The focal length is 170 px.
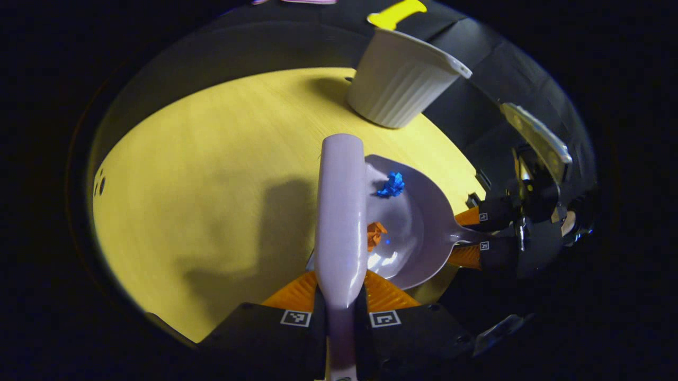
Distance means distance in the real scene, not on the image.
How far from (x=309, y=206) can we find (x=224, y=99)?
0.354 meters

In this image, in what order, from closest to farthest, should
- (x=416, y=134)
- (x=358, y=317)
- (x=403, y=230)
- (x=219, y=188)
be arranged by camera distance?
(x=358, y=317)
(x=219, y=188)
(x=403, y=230)
(x=416, y=134)

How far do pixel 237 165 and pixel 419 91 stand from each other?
34.1 centimetres

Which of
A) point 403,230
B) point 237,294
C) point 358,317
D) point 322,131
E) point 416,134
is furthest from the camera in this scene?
point 416,134

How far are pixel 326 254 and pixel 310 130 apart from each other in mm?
264

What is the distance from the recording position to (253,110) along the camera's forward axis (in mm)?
277

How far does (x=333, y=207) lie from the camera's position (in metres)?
0.115

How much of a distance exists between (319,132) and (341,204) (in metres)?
0.229

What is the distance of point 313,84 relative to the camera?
1.217ft

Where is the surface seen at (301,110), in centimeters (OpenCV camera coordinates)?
(-7.9, -20.0, 31.0)

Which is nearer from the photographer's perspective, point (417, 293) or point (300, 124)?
point (417, 293)

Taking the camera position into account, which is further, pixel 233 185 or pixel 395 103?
pixel 395 103

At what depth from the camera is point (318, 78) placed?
0.397m

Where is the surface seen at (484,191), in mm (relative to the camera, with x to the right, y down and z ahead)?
(507, -11, 426)

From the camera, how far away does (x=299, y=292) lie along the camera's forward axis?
0.308 ft

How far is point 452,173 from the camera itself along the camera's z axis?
380 millimetres

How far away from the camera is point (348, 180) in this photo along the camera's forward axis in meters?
0.123

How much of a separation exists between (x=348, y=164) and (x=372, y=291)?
0.350 ft

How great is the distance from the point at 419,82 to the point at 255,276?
41.4 cm

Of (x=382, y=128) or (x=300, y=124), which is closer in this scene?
(x=300, y=124)

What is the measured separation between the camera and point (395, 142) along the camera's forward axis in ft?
1.150

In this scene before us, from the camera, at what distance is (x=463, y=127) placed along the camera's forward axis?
570 mm

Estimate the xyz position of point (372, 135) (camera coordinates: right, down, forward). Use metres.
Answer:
(0.072, -0.142, 0.335)
